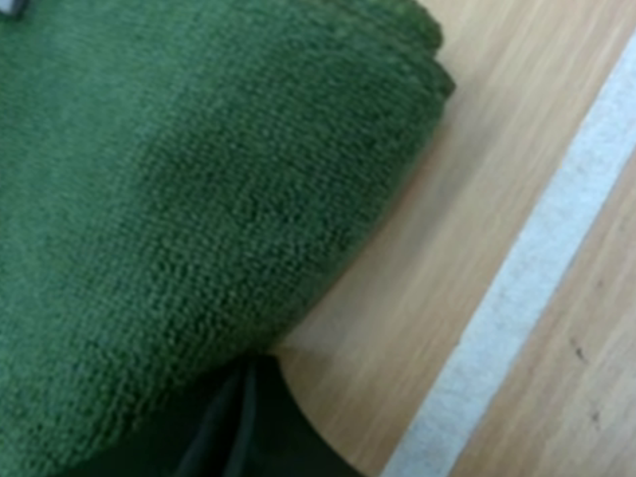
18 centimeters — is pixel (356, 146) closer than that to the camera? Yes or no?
yes

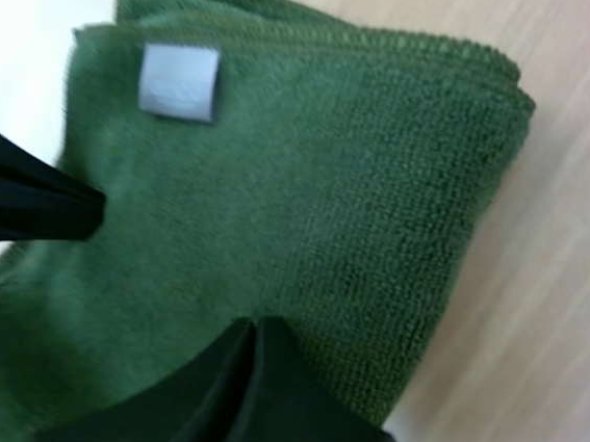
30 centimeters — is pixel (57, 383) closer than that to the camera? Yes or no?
yes

